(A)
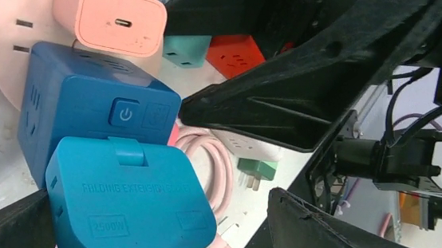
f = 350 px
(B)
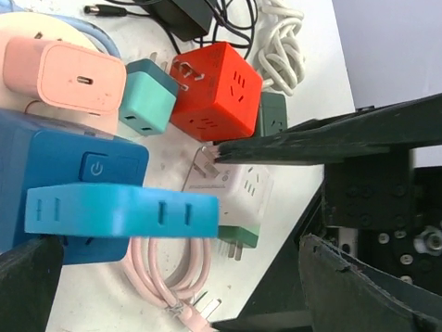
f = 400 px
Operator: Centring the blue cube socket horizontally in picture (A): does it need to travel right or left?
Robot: Right
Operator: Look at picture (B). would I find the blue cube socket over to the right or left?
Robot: Left
